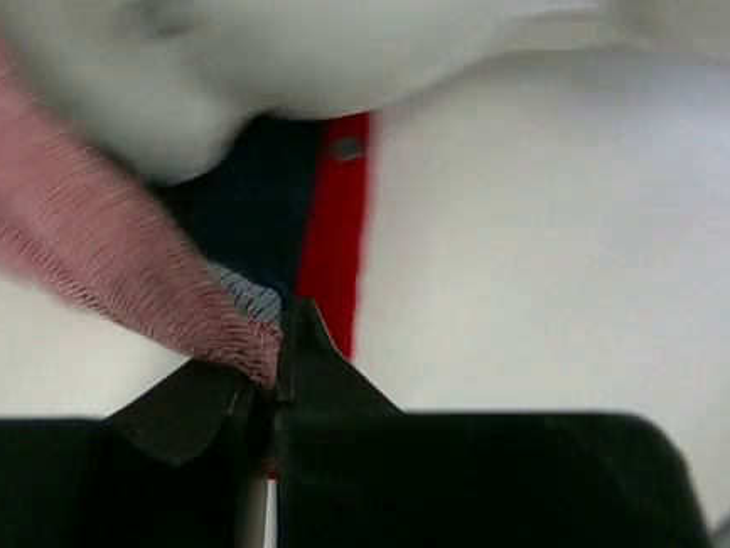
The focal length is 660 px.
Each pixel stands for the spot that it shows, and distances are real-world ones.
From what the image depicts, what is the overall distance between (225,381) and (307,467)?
6.3 cm

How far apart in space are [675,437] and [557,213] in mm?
122

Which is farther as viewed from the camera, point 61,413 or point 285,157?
point 61,413

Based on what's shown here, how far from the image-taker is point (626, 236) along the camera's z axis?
0.290 meters

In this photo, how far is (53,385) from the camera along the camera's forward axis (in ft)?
1.093

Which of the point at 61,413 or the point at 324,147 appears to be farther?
the point at 61,413

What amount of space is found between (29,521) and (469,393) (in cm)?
29.6

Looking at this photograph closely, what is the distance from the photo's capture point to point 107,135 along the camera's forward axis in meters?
0.204

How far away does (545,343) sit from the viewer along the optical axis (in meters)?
0.307

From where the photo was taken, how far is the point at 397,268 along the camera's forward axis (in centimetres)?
29.9

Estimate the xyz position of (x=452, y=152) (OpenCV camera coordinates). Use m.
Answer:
(0.037, -0.052, 0.281)

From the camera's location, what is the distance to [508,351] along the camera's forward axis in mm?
309

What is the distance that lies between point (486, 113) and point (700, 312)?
0.128 metres

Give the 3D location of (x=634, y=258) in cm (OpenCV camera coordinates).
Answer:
(11.5, -0.7, 29.2)

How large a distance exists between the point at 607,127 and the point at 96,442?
27.4cm

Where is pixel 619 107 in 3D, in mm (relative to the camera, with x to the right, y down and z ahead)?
(103, -68, 272)

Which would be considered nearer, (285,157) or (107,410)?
(285,157)

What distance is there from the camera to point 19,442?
0.033 meters

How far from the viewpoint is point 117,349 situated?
32.3cm

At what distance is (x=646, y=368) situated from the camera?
30.9 cm

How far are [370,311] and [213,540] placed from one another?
0.246 metres
